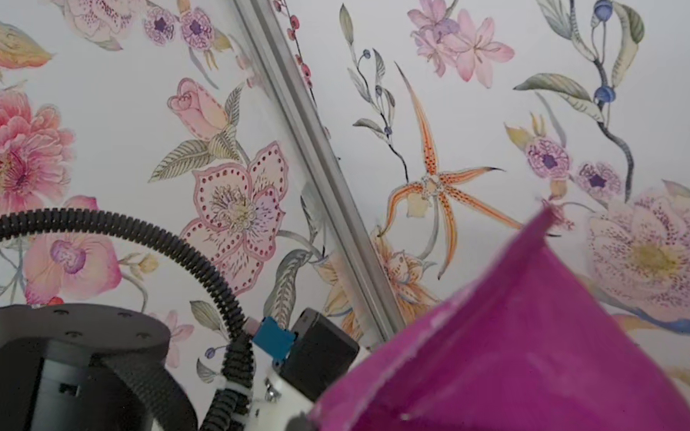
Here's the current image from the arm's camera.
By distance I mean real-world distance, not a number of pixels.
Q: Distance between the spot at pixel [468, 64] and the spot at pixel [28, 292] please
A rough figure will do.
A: 45 centimeters
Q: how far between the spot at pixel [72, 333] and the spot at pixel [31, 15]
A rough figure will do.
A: 37 centimeters
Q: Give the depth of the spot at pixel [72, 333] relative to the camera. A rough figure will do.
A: 20 centimeters
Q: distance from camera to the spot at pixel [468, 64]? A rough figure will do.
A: 43 centimeters
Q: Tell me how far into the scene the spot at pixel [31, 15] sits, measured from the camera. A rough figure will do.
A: 44 centimeters
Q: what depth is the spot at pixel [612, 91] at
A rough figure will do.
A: 36 centimeters
